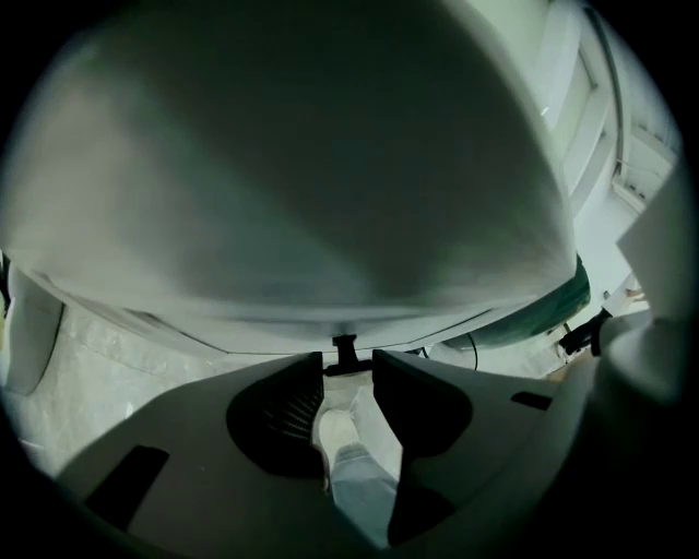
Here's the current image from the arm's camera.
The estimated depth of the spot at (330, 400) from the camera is 0.471m.
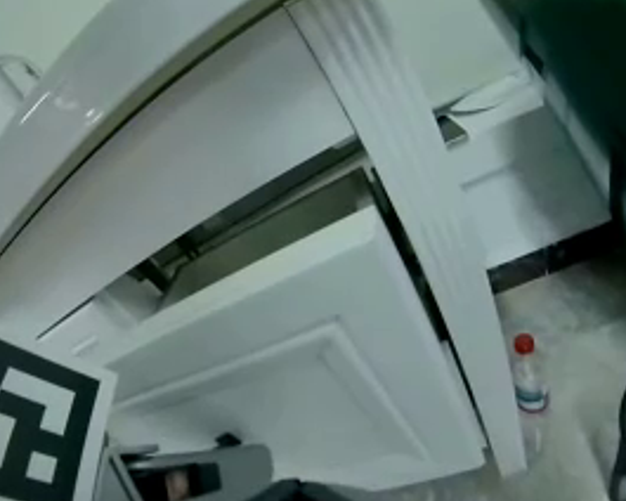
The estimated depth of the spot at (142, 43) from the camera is 0.165m.
